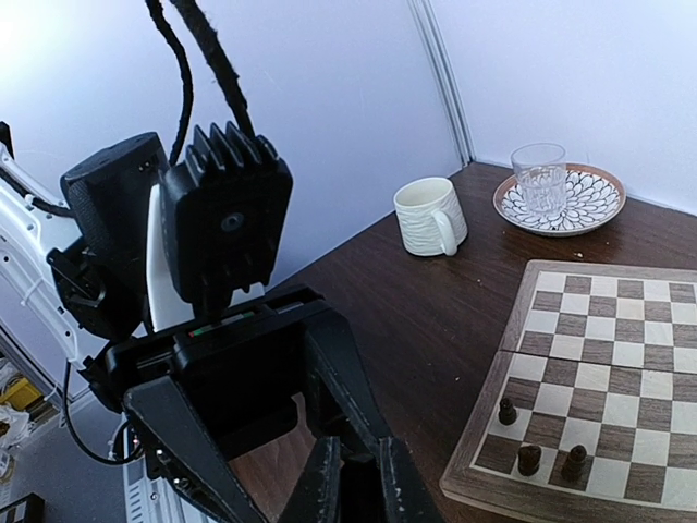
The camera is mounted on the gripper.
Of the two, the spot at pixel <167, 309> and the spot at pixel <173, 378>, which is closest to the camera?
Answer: The spot at pixel <173, 378>.
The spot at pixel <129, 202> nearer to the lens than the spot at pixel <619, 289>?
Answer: Yes.
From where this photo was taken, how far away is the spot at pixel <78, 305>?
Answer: 202mm.
